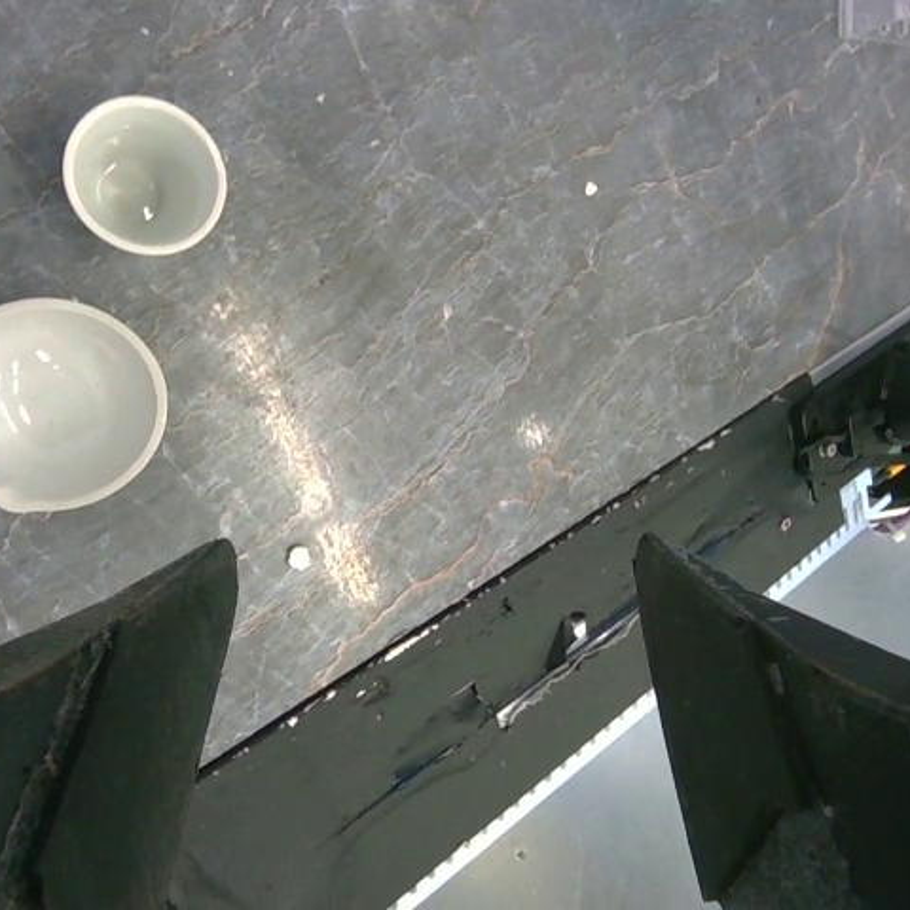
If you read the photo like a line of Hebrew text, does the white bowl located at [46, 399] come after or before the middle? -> after
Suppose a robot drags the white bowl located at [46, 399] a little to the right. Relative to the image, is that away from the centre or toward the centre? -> toward the centre
